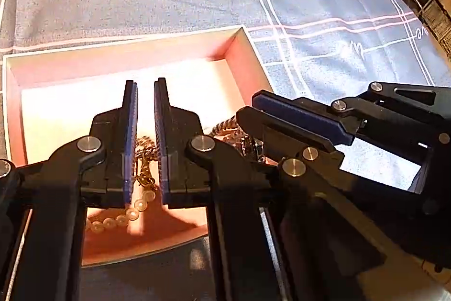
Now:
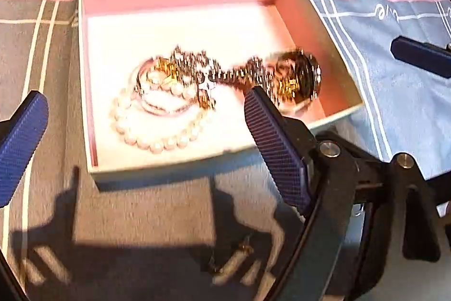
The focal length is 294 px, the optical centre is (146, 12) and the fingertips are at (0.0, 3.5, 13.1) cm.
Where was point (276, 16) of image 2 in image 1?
[225, 72]
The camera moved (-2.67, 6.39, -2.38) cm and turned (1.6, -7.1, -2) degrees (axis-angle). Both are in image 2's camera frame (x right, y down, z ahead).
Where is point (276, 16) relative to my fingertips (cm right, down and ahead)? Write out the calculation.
In image 1: (225, 72)
Lens distortion: large, but it has little effect on this depth
With the camera's turn undone = (225, 72) rotated by (-1.6, 7.1, 2) degrees = (264, 87)
Parallax in y = 87 − 16 = 71 px
Pixels from centre = 87 − 12 = 75 px
Depth = (focal length × move down − pixels from centre × move ahead) ÷ parallax = (294 × 6.39 − 75 × (-2.38)) ÷ 71 = (1878.66 − (-178.5)) ÷ 71 = 2057.16 ÷ 71 = 29.0 cm
Right of the camera ≈ 13.7 cm
Down from the camera ≈ 0.5 cm
Offset = (right, down, depth) − fingertips = (13.7, 0.5, 29.0) − (0.0, 3.5, 13.1) = (13.7, -3.0, 15.9) cm
Would the fingertips close on that exact spot? no
